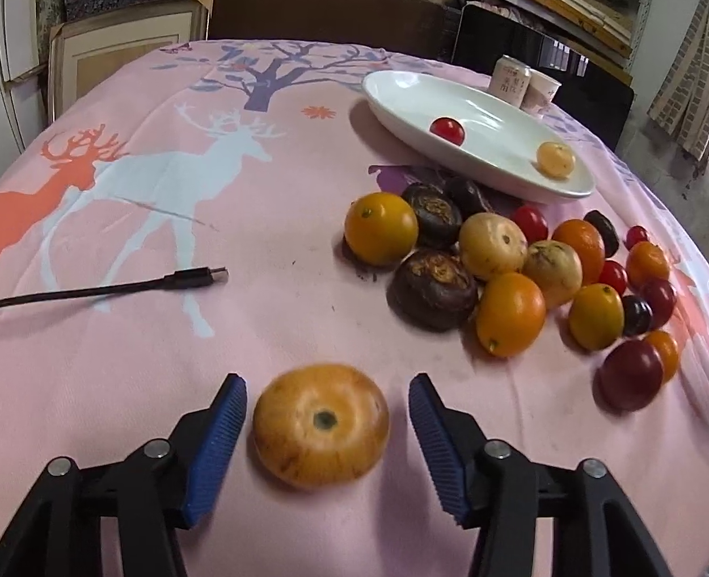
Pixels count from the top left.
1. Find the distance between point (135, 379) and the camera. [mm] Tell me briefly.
Along the camera's viewing axis, point (135, 379) is 113 millimetres out.
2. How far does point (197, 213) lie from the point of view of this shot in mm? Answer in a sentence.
As far as I can tell, point (197, 213) is 180 millimetres from the camera.
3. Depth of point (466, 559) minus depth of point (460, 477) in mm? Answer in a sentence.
Compared with point (460, 477), point (466, 559) is farther from the lens by 25 millimetres.
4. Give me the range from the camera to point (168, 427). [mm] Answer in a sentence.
The distance between the camera and point (168, 427) comes out to 105 millimetres.
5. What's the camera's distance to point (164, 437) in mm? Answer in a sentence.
From where the picture was taken, point (164, 437) is about 102 millimetres away.
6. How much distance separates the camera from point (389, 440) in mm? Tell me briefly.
The depth of point (389, 440) is 122 millimetres.
